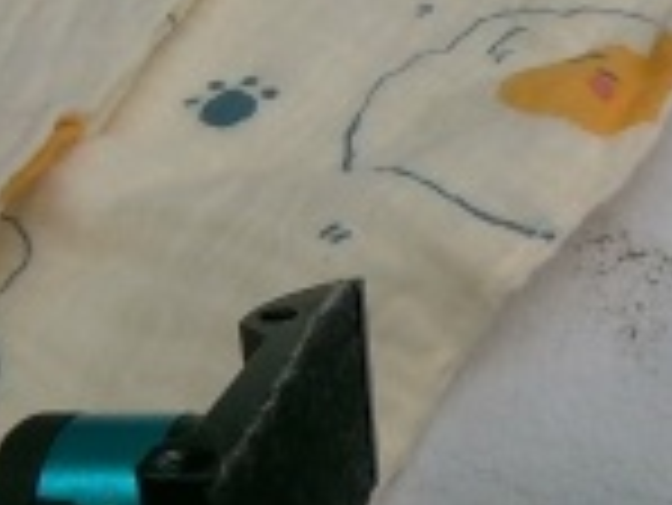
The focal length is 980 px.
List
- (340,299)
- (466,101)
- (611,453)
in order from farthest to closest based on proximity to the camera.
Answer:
(466,101)
(611,453)
(340,299)

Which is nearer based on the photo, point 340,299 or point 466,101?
point 340,299

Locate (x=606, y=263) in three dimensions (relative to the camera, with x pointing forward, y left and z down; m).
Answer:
(0.150, -0.042, 0.002)

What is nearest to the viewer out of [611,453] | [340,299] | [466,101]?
[340,299]

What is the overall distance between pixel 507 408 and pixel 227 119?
8.0 centimetres

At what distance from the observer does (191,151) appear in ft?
0.598

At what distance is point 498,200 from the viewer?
151 mm

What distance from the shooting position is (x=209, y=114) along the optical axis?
18.8 cm

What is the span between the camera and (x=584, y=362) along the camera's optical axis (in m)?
0.138

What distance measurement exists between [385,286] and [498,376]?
23 mm

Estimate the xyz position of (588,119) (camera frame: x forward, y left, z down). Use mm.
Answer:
(159, -42, -22)

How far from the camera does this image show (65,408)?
149mm

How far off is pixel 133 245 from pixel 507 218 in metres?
0.061

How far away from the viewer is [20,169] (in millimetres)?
179

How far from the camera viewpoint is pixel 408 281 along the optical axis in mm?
150

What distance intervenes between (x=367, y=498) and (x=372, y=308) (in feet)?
0.184

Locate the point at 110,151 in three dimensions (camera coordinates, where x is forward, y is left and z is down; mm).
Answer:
(185, 38, -17)

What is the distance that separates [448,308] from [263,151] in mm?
51

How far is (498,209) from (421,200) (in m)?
0.013

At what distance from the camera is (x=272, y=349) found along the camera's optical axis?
87 mm

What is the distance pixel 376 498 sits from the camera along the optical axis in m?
0.130

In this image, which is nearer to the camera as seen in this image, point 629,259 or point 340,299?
point 340,299
